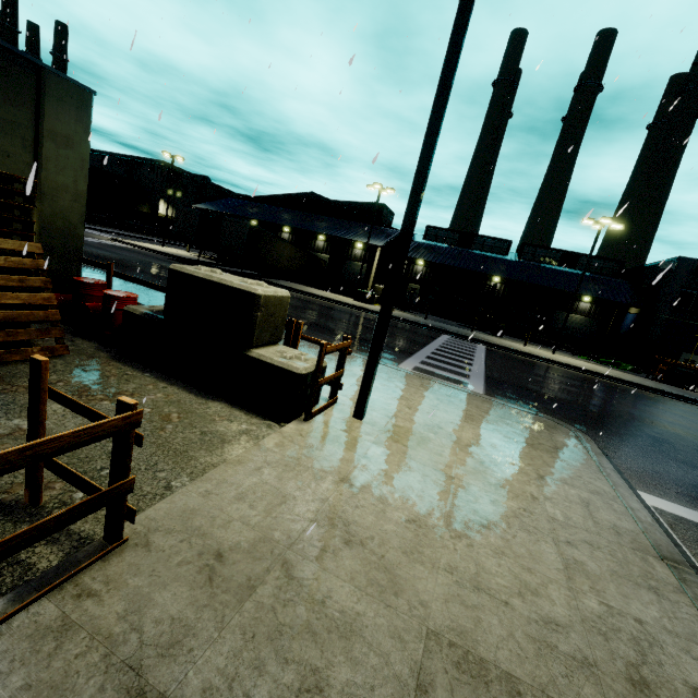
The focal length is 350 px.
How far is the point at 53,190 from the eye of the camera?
25.2ft

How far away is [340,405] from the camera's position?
6559 mm

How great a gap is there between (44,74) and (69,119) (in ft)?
2.54

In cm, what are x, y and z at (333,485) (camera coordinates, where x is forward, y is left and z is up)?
(409, 19, -160)

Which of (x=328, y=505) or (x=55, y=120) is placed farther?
(x=55, y=120)

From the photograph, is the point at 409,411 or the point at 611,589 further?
the point at 409,411

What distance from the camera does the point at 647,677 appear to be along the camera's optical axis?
2.68 meters

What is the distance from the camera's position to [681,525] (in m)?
5.72

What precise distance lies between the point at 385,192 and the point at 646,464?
2782 cm

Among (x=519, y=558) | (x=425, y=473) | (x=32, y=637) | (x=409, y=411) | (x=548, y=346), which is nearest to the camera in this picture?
(x=32, y=637)

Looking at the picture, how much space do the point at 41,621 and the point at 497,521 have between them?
419 centimetres

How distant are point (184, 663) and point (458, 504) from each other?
10.6 feet

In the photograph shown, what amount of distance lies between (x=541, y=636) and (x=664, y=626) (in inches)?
56.5

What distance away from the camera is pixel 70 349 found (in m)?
6.46

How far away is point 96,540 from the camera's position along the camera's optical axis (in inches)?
106

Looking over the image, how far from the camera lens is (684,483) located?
298 inches

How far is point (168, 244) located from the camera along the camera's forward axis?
179ft

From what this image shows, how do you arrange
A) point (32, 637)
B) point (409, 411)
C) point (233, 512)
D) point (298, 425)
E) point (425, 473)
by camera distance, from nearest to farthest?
point (32, 637), point (233, 512), point (425, 473), point (298, 425), point (409, 411)

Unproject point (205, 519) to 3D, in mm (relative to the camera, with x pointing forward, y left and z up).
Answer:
(3150, 1295, -1541)

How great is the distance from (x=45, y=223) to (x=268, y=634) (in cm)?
946

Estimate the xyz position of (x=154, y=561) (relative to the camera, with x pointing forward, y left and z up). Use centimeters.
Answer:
(265, 148, -161)

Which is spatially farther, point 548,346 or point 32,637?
point 548,346

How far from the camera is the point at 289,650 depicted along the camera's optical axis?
2.27 m
